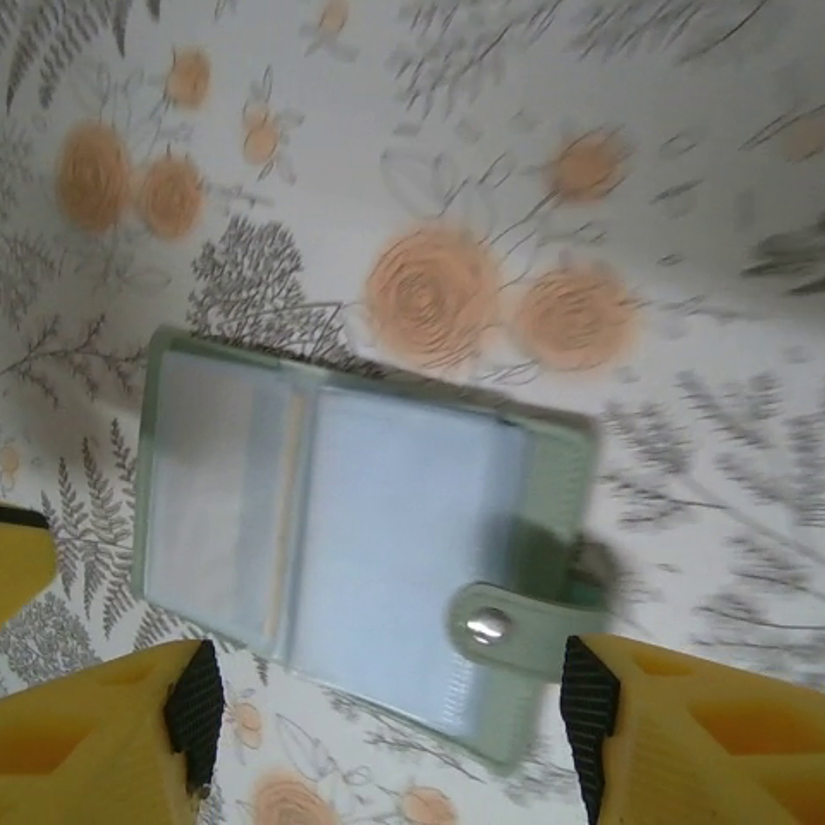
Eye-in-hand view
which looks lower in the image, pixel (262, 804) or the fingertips Pixel (262, 804) is lower in the image.
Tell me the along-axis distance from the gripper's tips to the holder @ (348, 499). The holder @ (348, 499) is 11.1 cm ahead.
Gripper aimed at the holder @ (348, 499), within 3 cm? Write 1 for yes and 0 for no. 0
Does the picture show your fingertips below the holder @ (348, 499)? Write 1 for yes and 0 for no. 1.
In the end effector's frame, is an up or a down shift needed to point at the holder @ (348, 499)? Move down.
